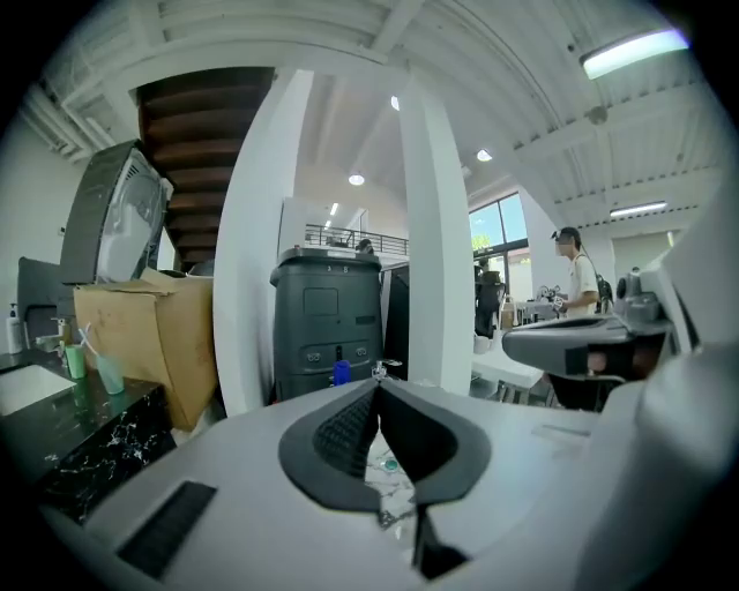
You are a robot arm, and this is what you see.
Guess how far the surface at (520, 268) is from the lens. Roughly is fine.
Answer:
14 ft
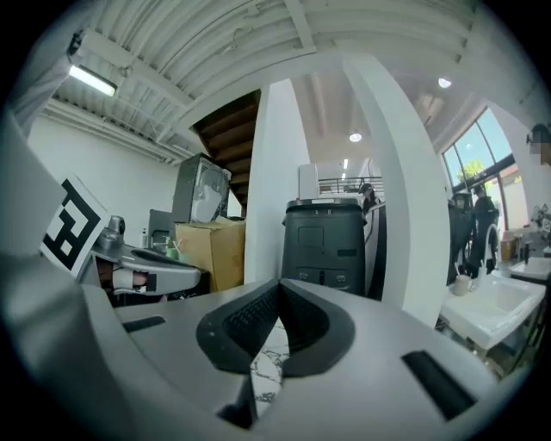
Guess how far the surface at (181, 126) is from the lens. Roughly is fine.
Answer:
5 ft
